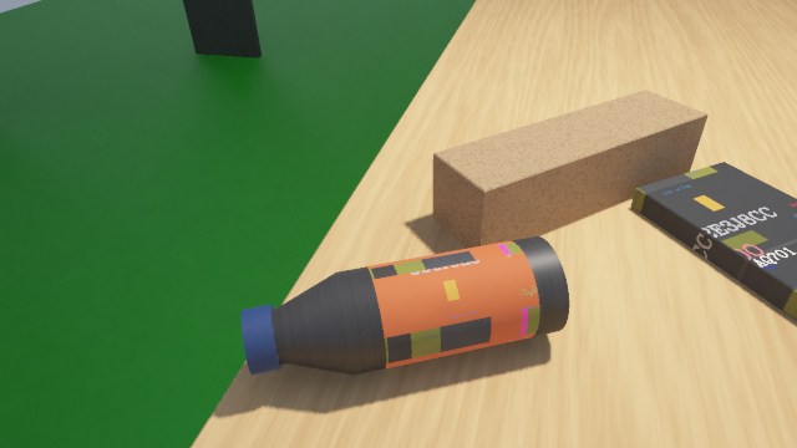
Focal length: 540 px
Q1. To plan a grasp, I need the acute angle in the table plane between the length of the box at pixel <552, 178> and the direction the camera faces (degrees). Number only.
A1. 62

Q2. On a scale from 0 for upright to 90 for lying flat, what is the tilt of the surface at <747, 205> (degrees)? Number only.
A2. 90

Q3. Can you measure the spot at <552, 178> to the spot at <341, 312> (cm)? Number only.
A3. 16.1

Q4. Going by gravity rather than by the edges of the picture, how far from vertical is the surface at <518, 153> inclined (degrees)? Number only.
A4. 90

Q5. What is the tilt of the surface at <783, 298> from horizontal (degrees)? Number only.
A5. 90

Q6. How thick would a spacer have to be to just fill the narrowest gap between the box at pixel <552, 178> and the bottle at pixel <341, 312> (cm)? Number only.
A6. 2.9

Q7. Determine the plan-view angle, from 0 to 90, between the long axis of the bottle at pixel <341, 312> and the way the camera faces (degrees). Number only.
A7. 77

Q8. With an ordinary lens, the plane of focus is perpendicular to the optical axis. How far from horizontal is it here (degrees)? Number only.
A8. 54

